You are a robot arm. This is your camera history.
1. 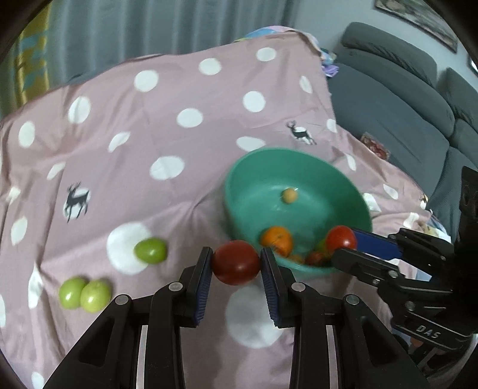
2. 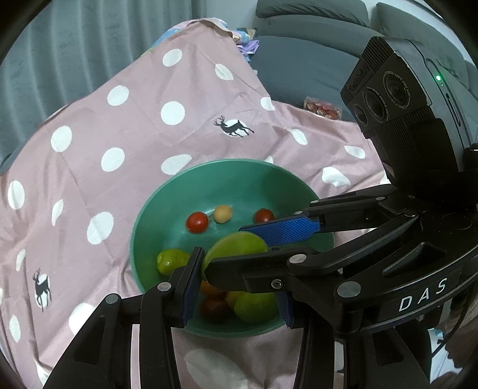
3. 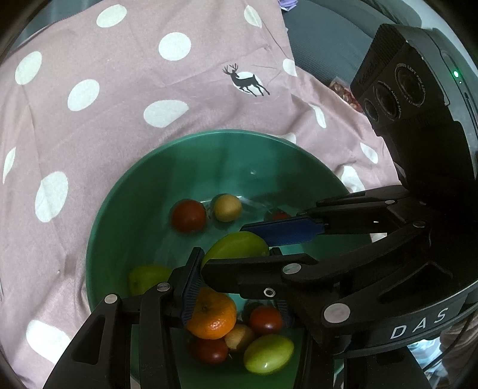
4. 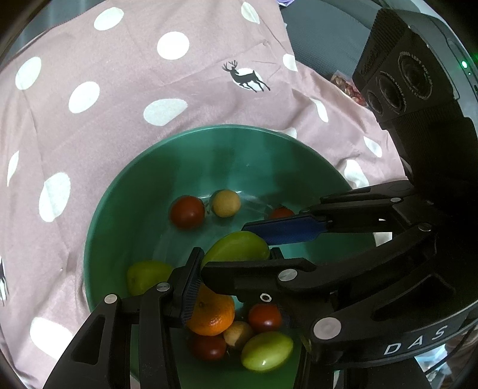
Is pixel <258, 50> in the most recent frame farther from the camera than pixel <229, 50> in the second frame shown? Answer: Nope.
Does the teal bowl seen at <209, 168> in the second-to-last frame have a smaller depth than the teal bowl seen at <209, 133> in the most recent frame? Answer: Nope.
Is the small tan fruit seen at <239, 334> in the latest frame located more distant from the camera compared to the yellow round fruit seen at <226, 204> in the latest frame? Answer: Nope.
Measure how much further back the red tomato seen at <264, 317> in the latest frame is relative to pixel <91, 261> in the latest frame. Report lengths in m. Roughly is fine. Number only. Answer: 0.05
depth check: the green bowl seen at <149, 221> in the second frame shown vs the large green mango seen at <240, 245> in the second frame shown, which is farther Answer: green bowl
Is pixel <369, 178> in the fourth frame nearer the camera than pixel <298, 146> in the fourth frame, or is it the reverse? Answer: pixel <298, 146> in the fourth frame
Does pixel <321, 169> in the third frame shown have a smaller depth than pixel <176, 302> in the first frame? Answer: Nope.
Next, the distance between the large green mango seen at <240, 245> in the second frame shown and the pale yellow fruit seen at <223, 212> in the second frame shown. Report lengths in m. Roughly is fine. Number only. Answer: 0.15
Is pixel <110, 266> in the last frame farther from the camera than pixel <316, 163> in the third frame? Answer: Nope.
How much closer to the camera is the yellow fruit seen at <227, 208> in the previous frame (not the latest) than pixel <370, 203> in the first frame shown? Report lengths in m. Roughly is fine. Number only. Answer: 0.19
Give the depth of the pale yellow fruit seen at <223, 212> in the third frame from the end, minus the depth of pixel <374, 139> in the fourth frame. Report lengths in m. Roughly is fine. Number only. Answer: -0.12
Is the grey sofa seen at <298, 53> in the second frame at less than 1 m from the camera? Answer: Yep.
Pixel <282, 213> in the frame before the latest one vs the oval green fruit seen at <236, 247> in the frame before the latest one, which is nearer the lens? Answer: oval green fruit seen at <236, 247> in the frame before the latest one
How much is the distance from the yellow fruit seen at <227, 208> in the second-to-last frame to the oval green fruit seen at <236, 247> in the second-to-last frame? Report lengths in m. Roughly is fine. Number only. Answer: 0.07
